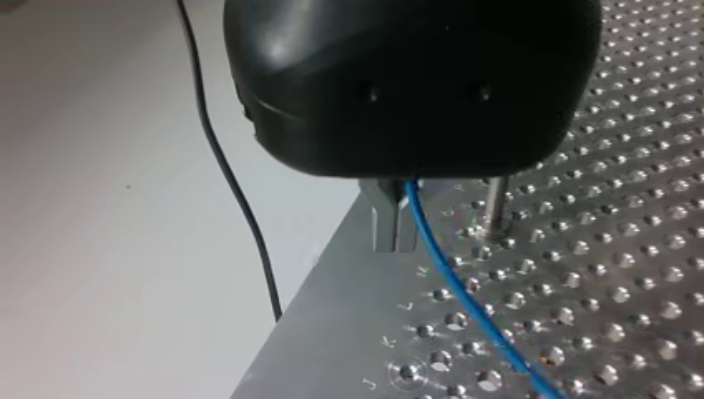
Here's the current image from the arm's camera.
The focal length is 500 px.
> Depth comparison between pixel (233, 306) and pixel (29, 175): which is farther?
Pixel (29, 175).
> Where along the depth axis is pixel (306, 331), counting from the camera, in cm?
Roughly 22.2 centimetres.
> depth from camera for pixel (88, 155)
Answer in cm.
Roughly 140.1 centimetres.
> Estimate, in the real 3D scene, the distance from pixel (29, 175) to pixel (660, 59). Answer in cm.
Roughly 150.0 centimetres.
